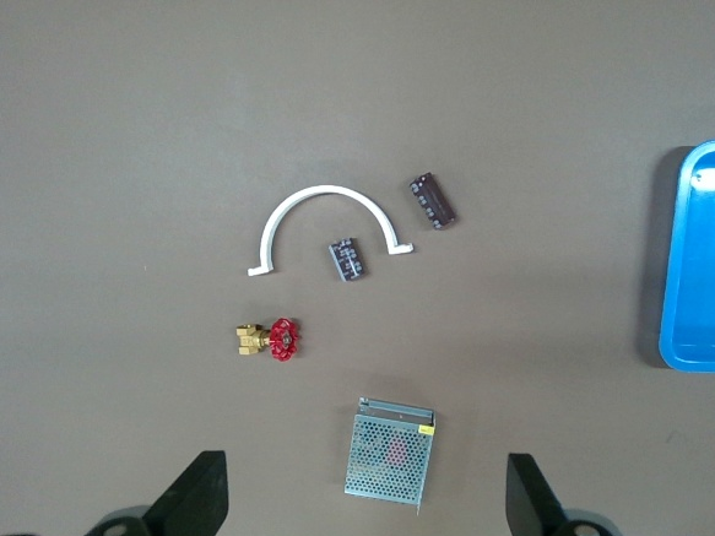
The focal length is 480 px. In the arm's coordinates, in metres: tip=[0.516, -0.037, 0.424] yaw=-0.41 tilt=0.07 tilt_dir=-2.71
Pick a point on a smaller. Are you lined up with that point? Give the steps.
Smaller: at (350, 260)
Going straight down, the gripper lands at: (404, 300)
Gap right in the picture ≈ -0.063 m
Gap up in the picture ≈ 0.052 m
Picture right, in the arm's axes = (cos(yaw), sin(yaw)) = (cos(-0.41), sin(-0.41)) = (0.917, -0.399)
Picture up, in the arm's axes = (-sin(yaw), cos(yaw)) = (0.399, 0.917)
Move = gap right × picture right + gap up × picture up = -0.063 × (0.917, -0.399) + 0.052 × (0.399, 0.917) = (-0.037, 0.073) m
Goal = tip + move = (0.516, -0.037) + (-0.037, 0.073) = (0.479, 0.036) m
Distance to move = √((-0.037)² + 0.073²) = 0.082 m
Lined up (within 0.02 m)? 0.082 ≥ 0.02, so no
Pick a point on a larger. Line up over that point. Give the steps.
Larger: at (432, 200)
Going straight down, the gripper lands at: (404, 300)
Gap right in the picture ≈ 0.034 m
Gap up in the picture ≈ 0.120 m
Picture right, in the arm's axes = (cos(yaw), sin(yaw)) = (cos(-0.41), sin(-0.41)) = (0.917, -0.399)
Picture up, in the arm's axes = (-sin(yaw), cos(yaw)) = (0.399, 0.917)
Move = gap right × picture right + gap up × picture up = 0.034 × (0.917, -0.399) + 0.120 × (0.399, 0.917) = (0.079, 0.096) m
Goal = tip + move = (0.516, -0.037) + (0.079, 0.096) = (0.595, 0.059) m
Distance to move = √(0.079² + 0.096²) = 0.124 m
Already lined up (within 0.02 m)? 0.124 ≥ 0.02, so no
